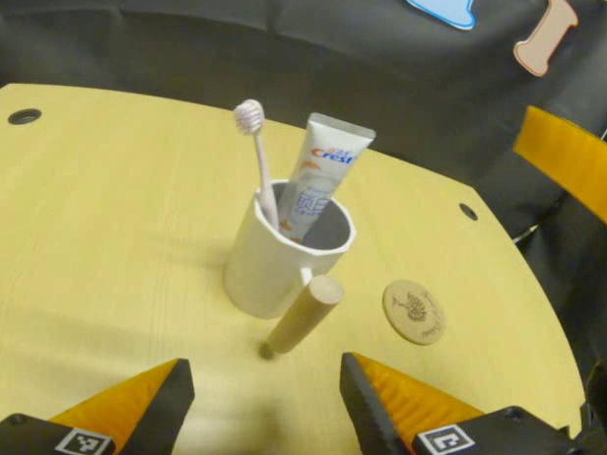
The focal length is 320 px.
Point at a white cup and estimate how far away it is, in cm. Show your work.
Position in the image: (273, 265)
Edge pixels: (236, 235), (328, 270)
Size in the image = sqrt((328 - 236)**2 + (270 - 235)**2) = 98 px
Real size ~ 7.6 cm
Distance from the camera = focal length * real size / size in the image = 320 * 7.6 / 98 = 24.8 cm
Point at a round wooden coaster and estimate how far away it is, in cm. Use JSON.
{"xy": [413, 309], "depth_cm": 34.5}
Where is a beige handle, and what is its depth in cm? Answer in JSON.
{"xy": [321, 292], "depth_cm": 18.7}
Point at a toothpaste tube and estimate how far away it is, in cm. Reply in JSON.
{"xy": [334, 142], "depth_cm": 19.5}
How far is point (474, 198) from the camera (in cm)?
72.5
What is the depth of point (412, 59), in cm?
51.0
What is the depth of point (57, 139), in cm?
36.2
